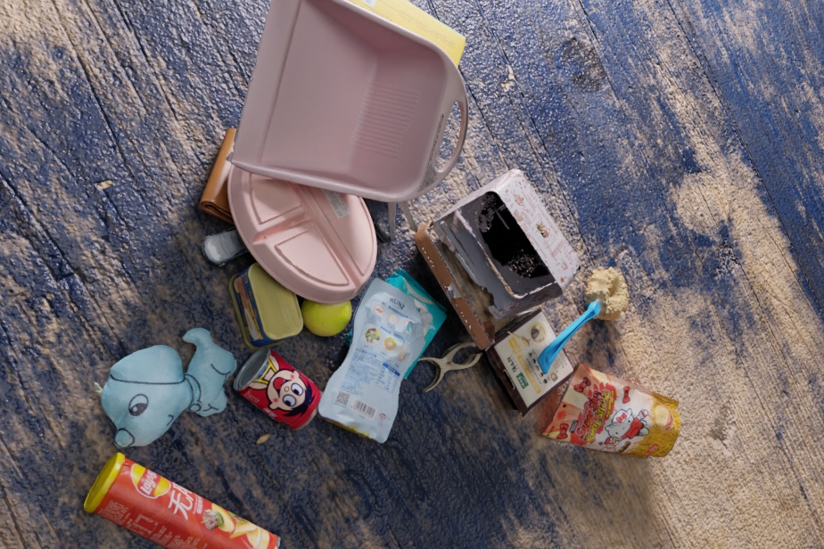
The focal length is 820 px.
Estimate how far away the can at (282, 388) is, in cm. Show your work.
Opposite edges: (243, 364), (313, 417)
Actual size across the line of sight ~ 10.7 cm
Size in pixels = sqrt((313 - 243)**2 + (417 - 364)**2) = 88 px
Depth = focal length * actual size / size in pixels = 820 * 10.7 / 88 = 99.7 cm
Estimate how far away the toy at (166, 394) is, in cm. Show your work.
Opposite edges: (105, 413), (234, 356)
Actual size across the line of sight ~ 16.4 cm
Size in pixels = sqrt((234 - 105)**2 + (413 - 356)**2) = 141 px
Depth = focal length * actual size / size in pixels = 820 * 16.4 / 141 = 95.4 cm
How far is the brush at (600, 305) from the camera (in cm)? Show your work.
Opposite edges: (615, 268), (547, 373)
Actual size across the line of sight ~ 18.5 cm
Size in pixels = sqrt((615 - 547)**2 + (373 - 268)**2) = 125 px
Depth = focal length * actual size / size in pixels = 820 * 18.5 / 125 = 121.4 cm
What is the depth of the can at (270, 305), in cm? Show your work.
Opposite edges: (252, 264), (279, 342)
Actual size across the line of sight ~ 10.2 cm
Size in pixels = sqrt((279 - 252)**2 + (342 - 264)**2) = 83 px
Depth = focal length * actual size / size in pixels = 820 * 10.2 / 83 = 100.8 cm
